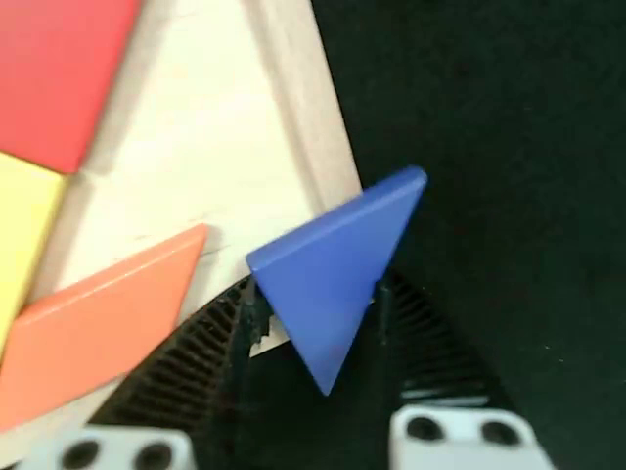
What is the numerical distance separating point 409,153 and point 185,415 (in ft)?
0.279

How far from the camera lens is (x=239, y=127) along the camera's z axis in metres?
0.108

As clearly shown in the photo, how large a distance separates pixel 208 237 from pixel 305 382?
5.9cm

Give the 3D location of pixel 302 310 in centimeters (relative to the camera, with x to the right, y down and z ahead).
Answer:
(-0.1, 2.2, 12.0)

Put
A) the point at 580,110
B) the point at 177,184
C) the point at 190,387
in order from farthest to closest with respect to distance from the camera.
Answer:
the point at 580,110 → the point at 177,184 → the point at 190,387

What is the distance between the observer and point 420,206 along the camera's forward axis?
0.129m

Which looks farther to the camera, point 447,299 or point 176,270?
point 447,299

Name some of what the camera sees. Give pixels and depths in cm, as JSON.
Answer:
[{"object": "dark blue triangle", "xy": [338, 265], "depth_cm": 11.8}]

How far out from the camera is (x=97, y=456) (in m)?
0.072

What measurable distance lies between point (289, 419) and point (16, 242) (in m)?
0.094

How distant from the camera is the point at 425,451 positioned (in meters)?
0.072

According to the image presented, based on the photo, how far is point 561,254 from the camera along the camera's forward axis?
14.7 cm

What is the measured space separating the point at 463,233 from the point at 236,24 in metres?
0.086

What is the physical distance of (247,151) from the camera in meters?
0.110

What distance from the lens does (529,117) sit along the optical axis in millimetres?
128

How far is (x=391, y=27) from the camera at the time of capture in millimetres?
110

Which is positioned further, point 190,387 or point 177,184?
point 177,184

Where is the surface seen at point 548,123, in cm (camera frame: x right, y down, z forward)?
(7.0, -3.0, 13.0)
